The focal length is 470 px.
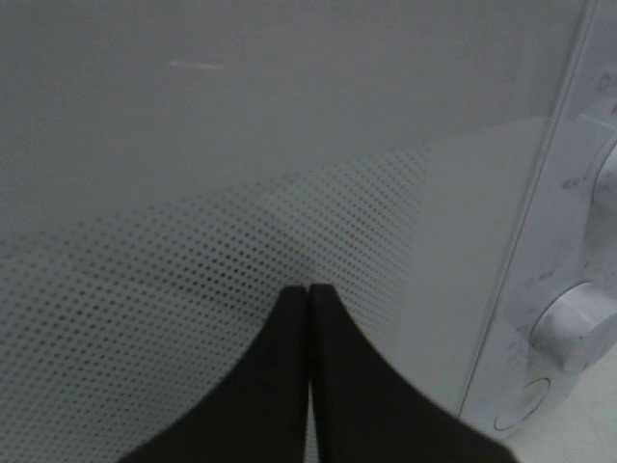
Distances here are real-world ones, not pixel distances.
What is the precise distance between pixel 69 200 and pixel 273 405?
0.054 metres

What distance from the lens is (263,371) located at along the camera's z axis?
0.263ft

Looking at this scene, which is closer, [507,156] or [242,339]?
[242,339]

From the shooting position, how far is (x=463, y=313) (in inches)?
7.55

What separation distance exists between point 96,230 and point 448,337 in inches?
5.83

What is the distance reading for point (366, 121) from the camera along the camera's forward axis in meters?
0.121

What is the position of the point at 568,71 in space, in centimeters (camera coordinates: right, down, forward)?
(8.5, -4.5, 15.7)

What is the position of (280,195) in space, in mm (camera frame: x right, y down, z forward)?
(-6, -4, 115)

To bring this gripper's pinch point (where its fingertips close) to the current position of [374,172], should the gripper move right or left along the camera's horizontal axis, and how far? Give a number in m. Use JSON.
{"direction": "right", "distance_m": 0.019}

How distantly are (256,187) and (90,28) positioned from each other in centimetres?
4.6

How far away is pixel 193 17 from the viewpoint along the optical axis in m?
0.088

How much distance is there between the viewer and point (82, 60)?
0.082 metres

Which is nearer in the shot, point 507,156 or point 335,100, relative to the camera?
point 335,100

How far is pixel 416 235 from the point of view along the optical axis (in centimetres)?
15.3

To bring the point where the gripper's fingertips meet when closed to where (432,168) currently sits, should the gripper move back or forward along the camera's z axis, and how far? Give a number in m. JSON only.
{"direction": "forward", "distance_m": 0.022}

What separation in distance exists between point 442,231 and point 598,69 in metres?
0.077

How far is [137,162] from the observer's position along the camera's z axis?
94 millimetres

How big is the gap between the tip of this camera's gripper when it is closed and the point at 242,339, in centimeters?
1.9

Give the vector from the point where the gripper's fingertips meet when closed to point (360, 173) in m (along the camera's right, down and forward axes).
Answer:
(0.014, -0.042, 0.006)

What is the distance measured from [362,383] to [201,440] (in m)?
0.026

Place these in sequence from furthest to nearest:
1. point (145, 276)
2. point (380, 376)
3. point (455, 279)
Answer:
point (455, 279) → point (145, 276) → point (380, 376)

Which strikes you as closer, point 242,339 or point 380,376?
point 380,376

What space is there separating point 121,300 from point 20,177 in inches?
1.33

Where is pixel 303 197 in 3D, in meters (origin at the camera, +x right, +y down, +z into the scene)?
(-0.001, -0.003, 0.119)

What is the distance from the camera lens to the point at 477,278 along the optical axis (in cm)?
18.6

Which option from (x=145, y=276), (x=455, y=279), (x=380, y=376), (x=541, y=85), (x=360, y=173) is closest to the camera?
(x=380, y=376)

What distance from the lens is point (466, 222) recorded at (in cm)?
16.5
